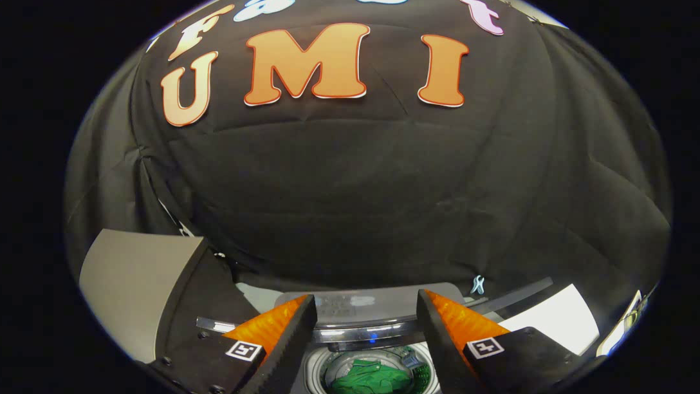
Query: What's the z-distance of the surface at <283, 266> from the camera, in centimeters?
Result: 102.6 centimeters.
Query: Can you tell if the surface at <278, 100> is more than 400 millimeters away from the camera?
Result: Yes.
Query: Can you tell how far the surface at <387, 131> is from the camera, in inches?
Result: 25.3 inches.
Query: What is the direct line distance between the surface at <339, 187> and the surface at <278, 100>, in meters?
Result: 0.407 meters.
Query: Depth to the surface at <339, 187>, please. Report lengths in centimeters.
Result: 74.9 centimeters.
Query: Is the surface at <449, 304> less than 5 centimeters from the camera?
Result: No.
